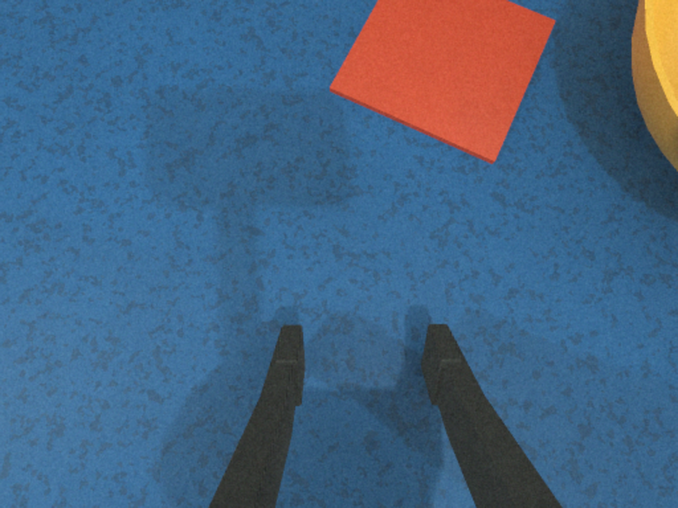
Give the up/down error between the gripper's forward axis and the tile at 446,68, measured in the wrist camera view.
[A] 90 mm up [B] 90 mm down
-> A
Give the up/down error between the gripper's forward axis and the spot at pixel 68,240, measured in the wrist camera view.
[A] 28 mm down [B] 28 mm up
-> B
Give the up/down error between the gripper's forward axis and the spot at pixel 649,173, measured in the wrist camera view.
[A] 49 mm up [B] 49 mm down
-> A
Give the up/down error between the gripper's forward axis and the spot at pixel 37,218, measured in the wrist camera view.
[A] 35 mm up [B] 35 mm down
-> A
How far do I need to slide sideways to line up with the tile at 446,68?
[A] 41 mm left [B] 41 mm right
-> B
